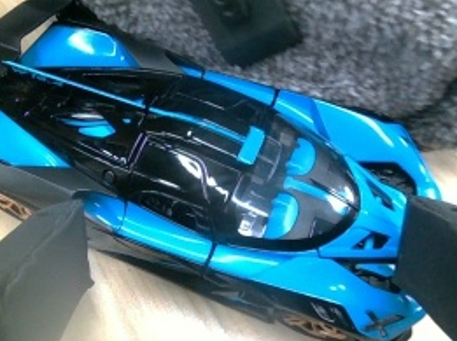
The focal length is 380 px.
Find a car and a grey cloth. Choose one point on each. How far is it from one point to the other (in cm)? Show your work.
Car: pixel (242, 182), depth ~ 9.6 cm
Grey cloth: pixel (410, 51), depth ~ 10.0 cm
Difference in the image plane ~ 5.7 cm
Depth difference = 10.0 - 9.6 = 0.4 cm
Distance = sqrt(difference in the image plane**2 + depth difference**2) = sqrt(5.7**2 + 0.4**2) = 5.7 cm
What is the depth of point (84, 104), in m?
0.105
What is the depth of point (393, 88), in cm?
10.8
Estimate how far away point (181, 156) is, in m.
0.096
